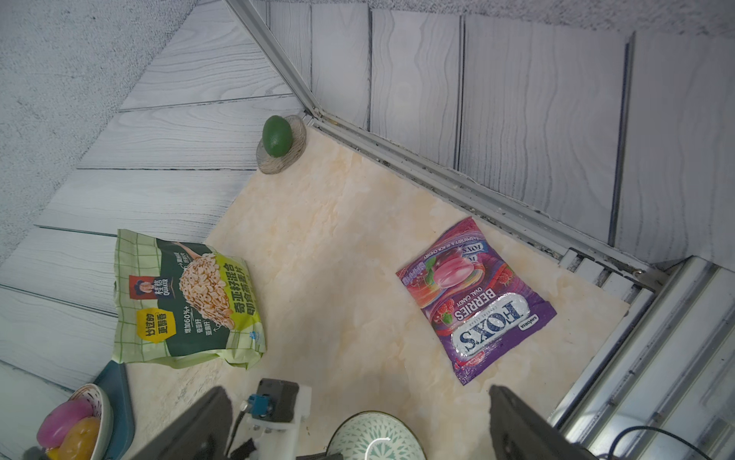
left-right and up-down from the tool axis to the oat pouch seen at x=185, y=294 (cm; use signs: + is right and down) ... -26.5, 14.4
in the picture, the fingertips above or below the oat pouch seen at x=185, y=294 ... below
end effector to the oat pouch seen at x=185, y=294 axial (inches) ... 9.5
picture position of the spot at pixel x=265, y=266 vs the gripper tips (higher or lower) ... higher
